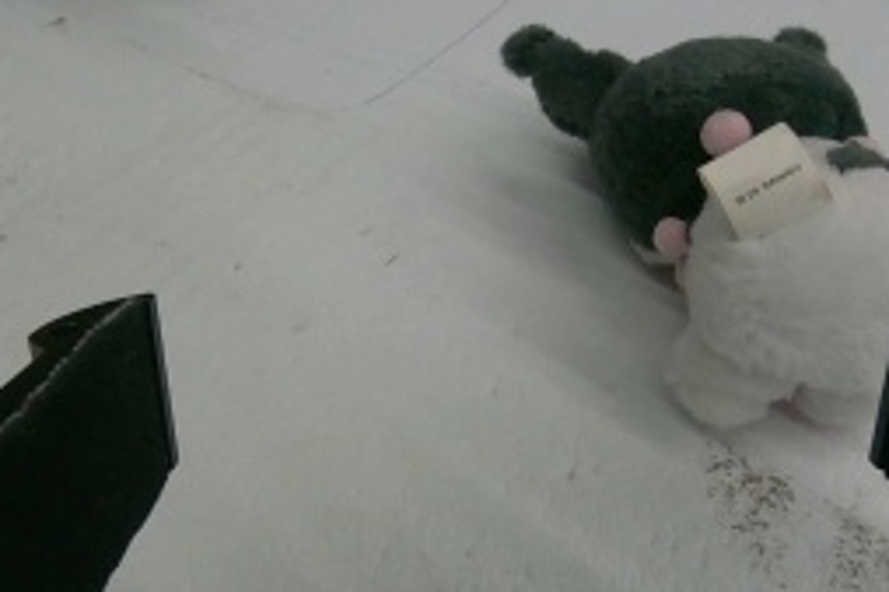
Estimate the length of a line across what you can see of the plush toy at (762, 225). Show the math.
Actual span ≈ 9.3 cm
Endpoints: (672, 49), (863, 419)
Span in pixels = √((863 - 672)² + (419 - 49)²) = 416 px
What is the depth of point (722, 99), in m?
0.164
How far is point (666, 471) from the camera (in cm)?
16.2
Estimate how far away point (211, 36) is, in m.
0.309
